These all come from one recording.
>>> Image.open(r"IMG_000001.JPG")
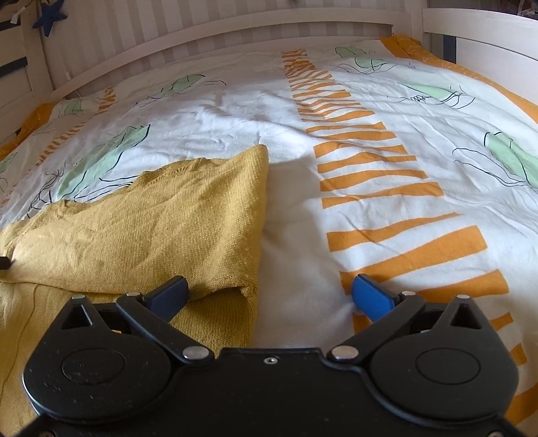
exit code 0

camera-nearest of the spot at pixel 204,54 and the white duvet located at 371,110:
The white duvet located at 371,110.
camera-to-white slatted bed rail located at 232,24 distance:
83.7 cm.
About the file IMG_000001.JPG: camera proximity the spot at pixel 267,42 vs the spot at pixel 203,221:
The spot at pixel 203,221.
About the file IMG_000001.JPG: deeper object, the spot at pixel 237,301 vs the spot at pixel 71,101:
The spot at pixel 71,101.
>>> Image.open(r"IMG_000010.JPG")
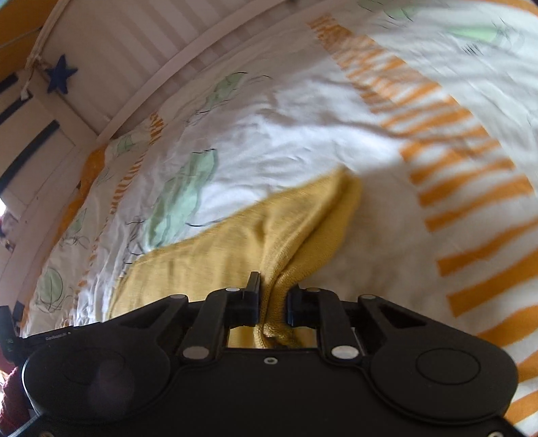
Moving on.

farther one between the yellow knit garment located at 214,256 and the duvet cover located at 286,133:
The duvet cover.
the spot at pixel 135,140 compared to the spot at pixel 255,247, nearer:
The spot at pixel 255,247.
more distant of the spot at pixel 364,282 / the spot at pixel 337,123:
The spot at pixel 337,123.
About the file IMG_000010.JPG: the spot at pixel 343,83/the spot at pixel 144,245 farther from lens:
The spot at pixel 144,245.
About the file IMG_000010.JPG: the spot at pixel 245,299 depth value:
10.3 cm.
